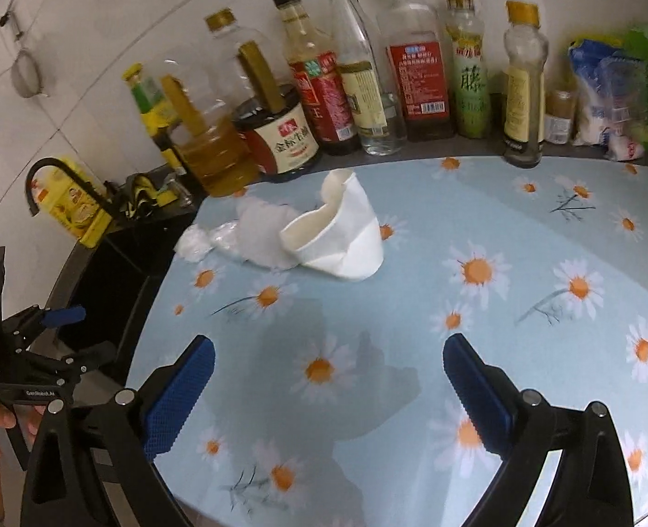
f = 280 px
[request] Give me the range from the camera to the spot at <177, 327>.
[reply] 304 millimeters
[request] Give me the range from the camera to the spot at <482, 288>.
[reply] 214 millimeters
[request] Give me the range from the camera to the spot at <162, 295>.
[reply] 345 millimeters
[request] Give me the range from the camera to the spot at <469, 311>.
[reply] 208 millimeters
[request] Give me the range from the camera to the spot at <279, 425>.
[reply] 206 millimeters
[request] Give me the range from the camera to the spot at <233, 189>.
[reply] 421 millimeters
